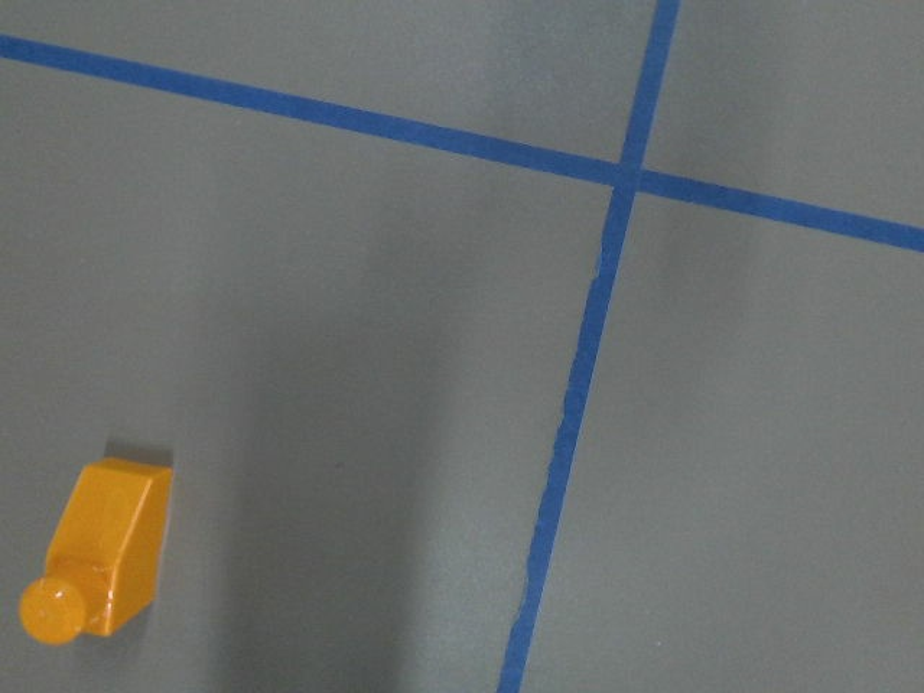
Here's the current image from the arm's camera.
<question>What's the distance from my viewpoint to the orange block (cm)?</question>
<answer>27.3 cm</answer>
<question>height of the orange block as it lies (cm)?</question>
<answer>5.5 cm</answer>
